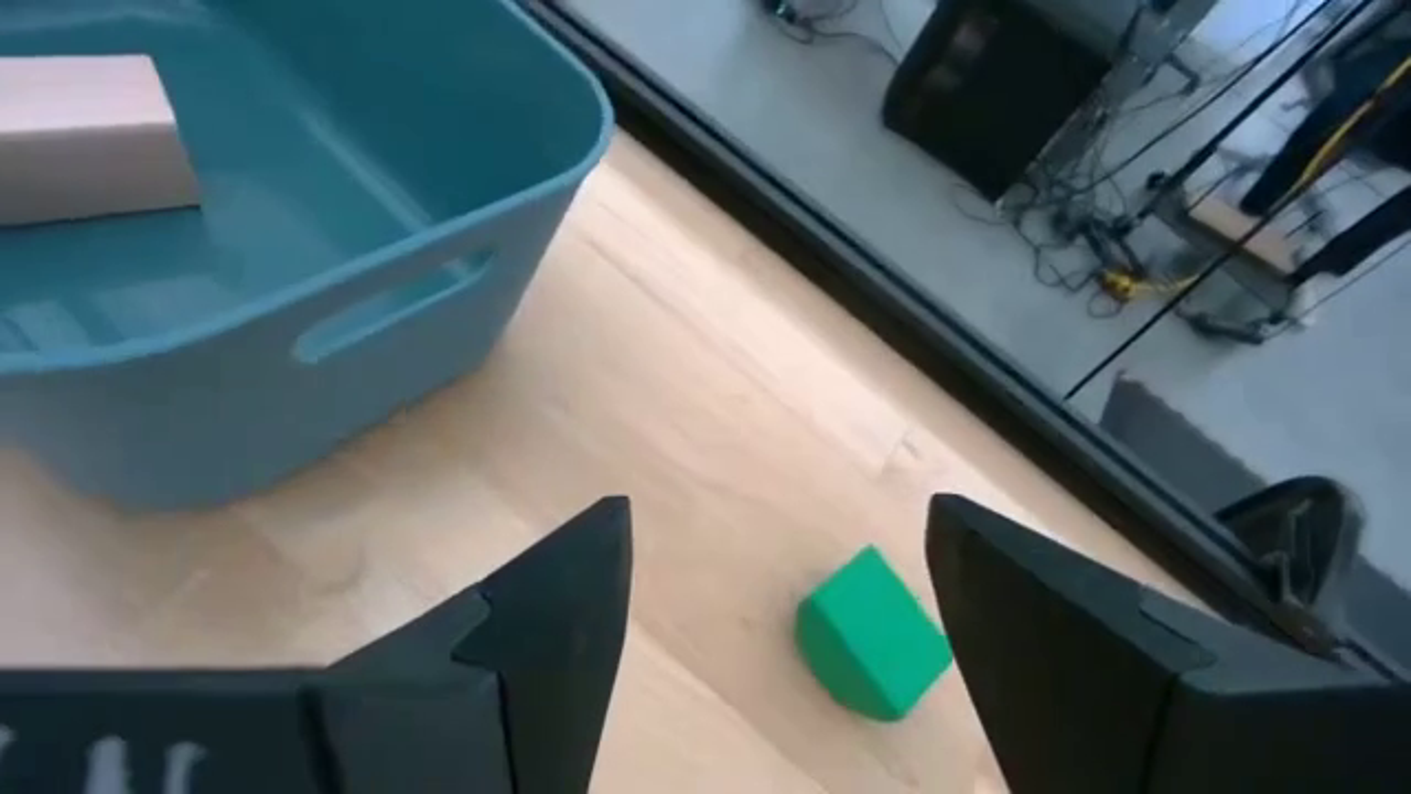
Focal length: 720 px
Q1. The green block: how wide?
A1. 3.4 centimetres.

Q2. Depth-wise, which is further back, the green block or the teal bin?
A2. The green block.

Q3. Tell me how far it is between the green block near [874, 649] and the teal bin near [223, 329].
A3. 15.9 centimetres.

